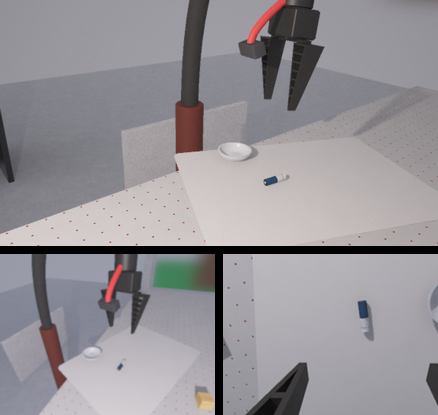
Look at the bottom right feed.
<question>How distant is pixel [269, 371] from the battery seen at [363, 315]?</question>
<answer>21.3 centimetres</answer>
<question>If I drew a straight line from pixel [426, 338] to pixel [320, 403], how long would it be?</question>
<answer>23.9 centimetres</answer>
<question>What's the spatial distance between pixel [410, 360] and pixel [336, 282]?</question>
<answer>18.6 centimetres</answer>
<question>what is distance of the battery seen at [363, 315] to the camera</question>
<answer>25.5 centimetres</answer>
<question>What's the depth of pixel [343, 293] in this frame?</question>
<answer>26.3 centimetres</answer>
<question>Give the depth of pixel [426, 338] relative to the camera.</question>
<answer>26.4 centimetres</answer>
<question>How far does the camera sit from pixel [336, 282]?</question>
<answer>25.8 centimetres</answer>
